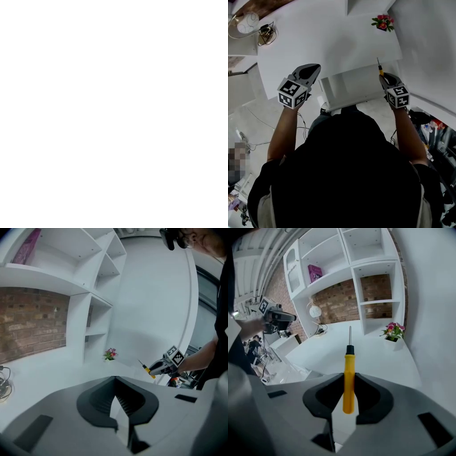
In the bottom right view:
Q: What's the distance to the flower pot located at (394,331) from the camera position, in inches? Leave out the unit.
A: 10.8
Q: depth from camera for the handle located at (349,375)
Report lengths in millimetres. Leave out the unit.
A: 107
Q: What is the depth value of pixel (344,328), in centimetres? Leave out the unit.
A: 81.6
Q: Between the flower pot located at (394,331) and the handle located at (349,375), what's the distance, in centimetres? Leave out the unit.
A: 31.7
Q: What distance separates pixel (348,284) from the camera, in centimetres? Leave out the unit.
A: 59.3
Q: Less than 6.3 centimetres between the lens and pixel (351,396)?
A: No.
